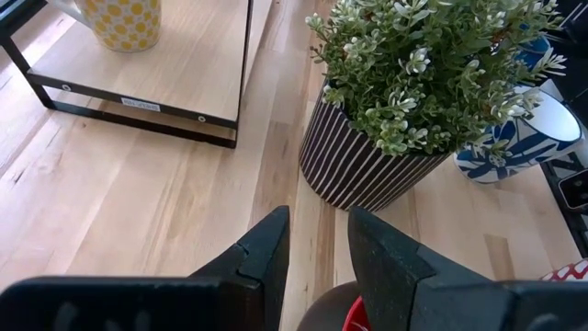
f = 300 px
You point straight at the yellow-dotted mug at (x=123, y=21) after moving 7.1 inches to the left and 3.6 inches up.
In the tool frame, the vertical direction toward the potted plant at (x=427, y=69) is up.
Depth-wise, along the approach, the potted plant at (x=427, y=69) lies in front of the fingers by 4.0 inches.
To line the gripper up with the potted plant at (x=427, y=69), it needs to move 2.9 inches to the right.
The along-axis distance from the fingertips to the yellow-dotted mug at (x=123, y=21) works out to 8.8 inches.
